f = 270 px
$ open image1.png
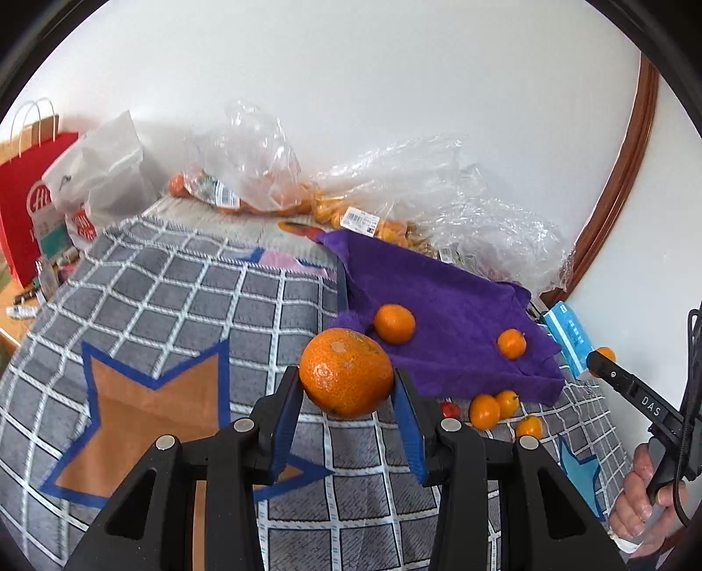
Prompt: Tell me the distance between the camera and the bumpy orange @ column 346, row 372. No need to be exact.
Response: 10 centimetres

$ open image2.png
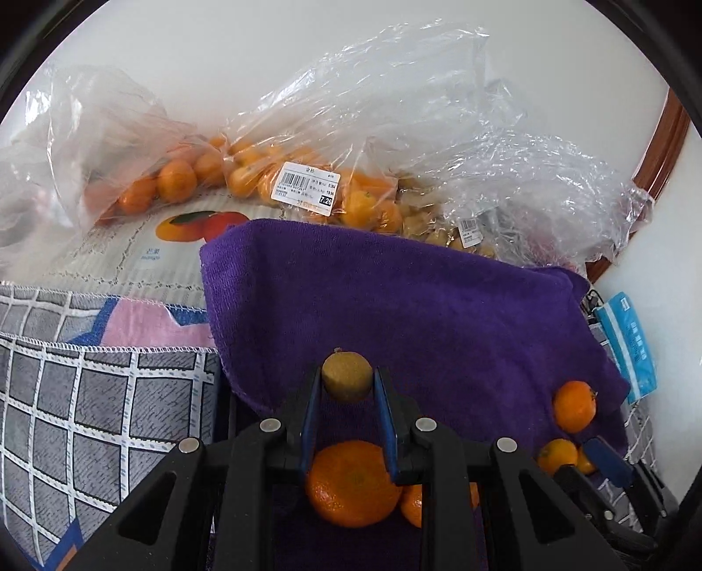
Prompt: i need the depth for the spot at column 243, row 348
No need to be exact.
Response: 11 centimetres

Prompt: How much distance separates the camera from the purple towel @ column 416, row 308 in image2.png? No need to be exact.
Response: 19 centimetres

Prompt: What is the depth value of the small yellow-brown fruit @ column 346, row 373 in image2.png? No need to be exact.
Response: 11 centimetres

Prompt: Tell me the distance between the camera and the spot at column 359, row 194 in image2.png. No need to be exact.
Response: 21 centimetres

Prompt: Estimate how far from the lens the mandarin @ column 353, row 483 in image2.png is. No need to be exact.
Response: 8 centimetres

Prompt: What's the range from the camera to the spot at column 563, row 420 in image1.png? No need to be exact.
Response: 26 centimetres

